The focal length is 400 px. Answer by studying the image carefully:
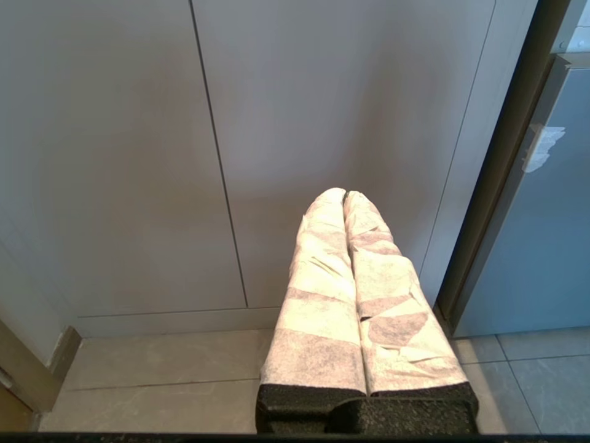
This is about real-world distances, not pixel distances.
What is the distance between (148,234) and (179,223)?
7.7cm

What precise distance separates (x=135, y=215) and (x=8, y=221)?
0.247m

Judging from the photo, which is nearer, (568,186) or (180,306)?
(568,186)

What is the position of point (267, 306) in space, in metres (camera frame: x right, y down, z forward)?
(-0.075, 0.230, 1.107)

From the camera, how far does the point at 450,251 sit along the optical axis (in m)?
0.987

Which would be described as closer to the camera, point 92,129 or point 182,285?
point 92,129

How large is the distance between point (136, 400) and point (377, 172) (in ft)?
2.670

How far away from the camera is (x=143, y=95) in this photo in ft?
2.219

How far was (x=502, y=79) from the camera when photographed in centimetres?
69.7

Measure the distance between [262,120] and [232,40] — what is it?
0.467 feet

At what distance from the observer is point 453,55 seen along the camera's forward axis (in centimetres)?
66.2

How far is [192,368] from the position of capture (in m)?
1.086

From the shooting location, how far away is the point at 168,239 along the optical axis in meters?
0.908

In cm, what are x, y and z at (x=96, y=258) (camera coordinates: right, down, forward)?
(-45.2, 8.3, 93.2)

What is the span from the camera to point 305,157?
78.1 centimetres

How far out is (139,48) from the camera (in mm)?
626

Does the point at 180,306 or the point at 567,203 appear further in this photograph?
the point at 180,306

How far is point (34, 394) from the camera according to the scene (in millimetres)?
948

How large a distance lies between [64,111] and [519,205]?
33.38 inches

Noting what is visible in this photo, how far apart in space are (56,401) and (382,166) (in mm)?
979

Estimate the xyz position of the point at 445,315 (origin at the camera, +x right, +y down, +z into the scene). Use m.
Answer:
(0.425, 0.264, 1.127)
